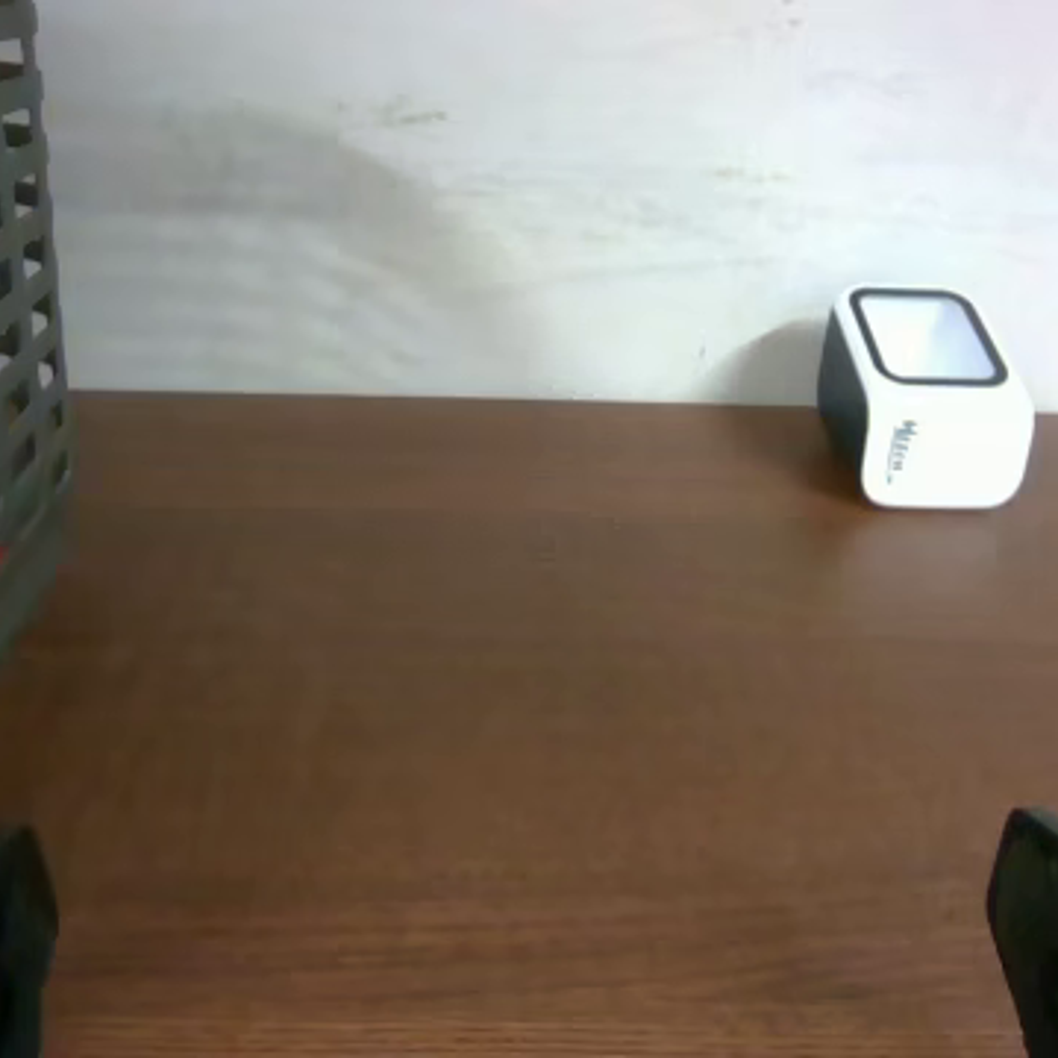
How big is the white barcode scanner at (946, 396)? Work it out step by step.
Real size ≈ 11.8 cm
Edges: (818, 396), (1027, 396)
Apparent size = 1027 - 818 = 209 px
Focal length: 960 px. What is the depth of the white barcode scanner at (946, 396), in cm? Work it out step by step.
Distance from the camera = focal length × real size / apparent size = 960 × 11.8 / 209 = 54.2 cm
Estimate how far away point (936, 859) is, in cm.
31.5
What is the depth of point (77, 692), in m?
0.368
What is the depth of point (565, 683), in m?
0.386
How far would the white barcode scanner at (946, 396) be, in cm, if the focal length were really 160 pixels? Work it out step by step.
Distance from the camera = focal length × real size / apparent size = 160 × 11.8 / 209 = 9.0 cm
